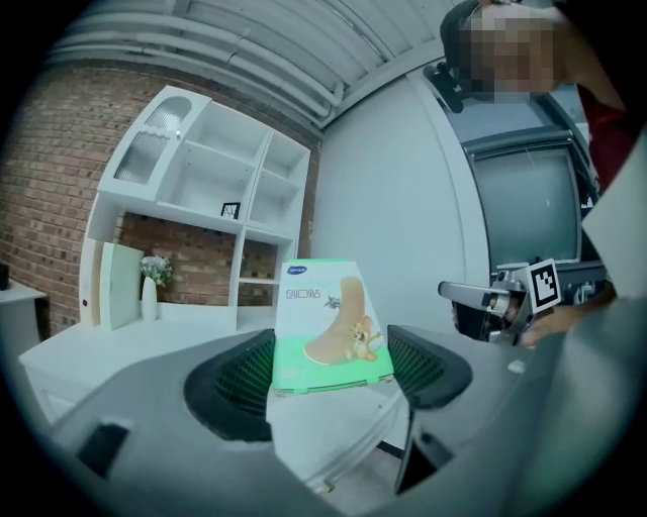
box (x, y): column 329, row 325
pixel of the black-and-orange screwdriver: not in view
